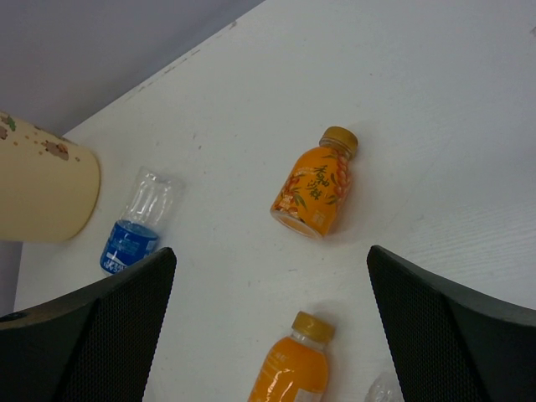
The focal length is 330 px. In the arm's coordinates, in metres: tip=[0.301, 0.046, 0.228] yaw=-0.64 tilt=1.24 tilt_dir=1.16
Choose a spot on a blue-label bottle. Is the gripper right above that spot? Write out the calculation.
Blue-label bottle: pixel (134, 226)
Spot straight below the gripper: (392, 278)
Gap right in the image ≈ -0.355 m
Gap up in the image ≈ 0.086 m
Image right, in the arm's axes = (cos(yaw), sin(yaw)) = (cos(-0.64), sin(-0.64)) = (0.802, -0.597)
Image up, in the arm's axes = (-sin(yaw), cos(yaw)) = (0.597, 0.802)
Move = gap right × image right + gap up × image up = -0.355 × (0.802, -0.597) + 0.086 × (0.597, 0.802) = (-0.233, 0.281) m
Target = tip + move = (0.301, 0.046) + (-0.233, 0.281) = (0.068, 0.327) m
Distance to move = √((-0.233)² + 0.281²) = 0.365 m
Lined up (within 0.02 m)? 0.365 ≥ 0.02, so no
